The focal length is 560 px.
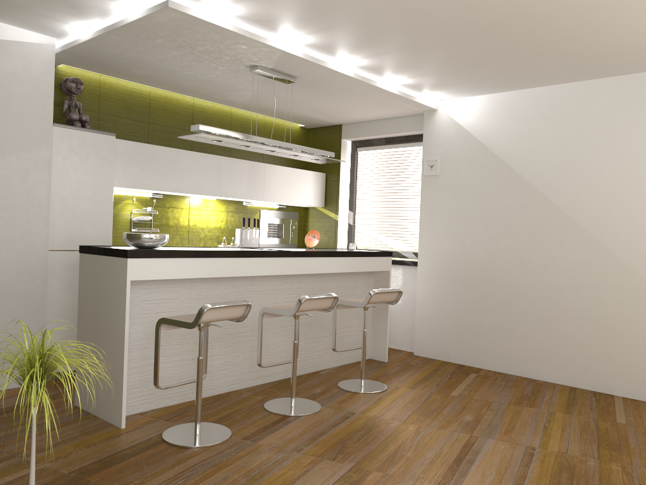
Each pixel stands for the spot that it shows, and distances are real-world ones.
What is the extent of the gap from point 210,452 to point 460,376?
2831 mm

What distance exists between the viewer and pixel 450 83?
527 cm

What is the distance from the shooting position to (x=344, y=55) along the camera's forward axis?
4.60 m

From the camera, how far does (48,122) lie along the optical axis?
14.5ft

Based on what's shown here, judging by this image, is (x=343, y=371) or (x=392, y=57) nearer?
(x=392, y=57)

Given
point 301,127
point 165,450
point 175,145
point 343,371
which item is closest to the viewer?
point 165,450

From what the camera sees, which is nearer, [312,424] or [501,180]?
[312,424]

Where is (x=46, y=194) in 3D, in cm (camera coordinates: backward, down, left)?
(-445, -38, 219)

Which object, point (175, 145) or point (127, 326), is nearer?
point (127, 326)

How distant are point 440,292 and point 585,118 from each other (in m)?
2.18

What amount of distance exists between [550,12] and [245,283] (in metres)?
2.91

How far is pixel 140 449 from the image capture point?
3.22 meters

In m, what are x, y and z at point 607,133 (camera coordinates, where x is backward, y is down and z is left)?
(-4.89, -0.95, -2.48)

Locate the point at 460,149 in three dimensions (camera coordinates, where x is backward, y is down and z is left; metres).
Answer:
(-5.82, -0.96, -1.43)

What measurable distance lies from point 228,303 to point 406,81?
3.03 meters

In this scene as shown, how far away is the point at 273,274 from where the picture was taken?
4.49 m

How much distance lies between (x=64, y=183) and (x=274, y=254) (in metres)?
1.80

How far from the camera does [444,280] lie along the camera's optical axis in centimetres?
591

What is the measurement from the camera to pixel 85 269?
12.8ft

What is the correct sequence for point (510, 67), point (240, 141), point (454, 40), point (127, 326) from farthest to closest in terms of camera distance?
point (510, 67)
point (240, 141)
point (454, 40)
point (127, 326)

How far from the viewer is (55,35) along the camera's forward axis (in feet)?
14.4

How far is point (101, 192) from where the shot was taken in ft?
15.7

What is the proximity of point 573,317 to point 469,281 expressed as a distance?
106 cm
